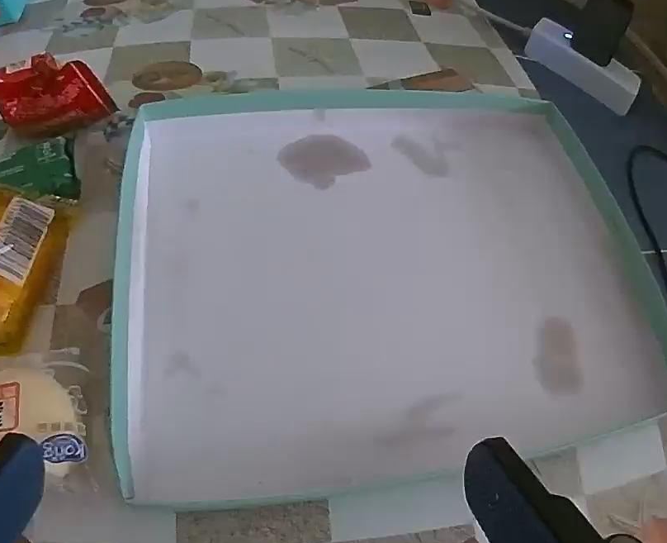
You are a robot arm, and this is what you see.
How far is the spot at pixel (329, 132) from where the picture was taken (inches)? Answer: 12.9 in
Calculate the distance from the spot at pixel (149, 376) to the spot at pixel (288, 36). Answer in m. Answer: 0.306 m
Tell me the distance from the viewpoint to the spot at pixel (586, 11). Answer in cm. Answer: 37.3 cm
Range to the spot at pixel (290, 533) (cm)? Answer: 19.7 cm
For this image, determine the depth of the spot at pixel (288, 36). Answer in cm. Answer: 39.7 cm
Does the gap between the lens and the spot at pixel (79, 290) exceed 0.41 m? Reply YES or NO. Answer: NO
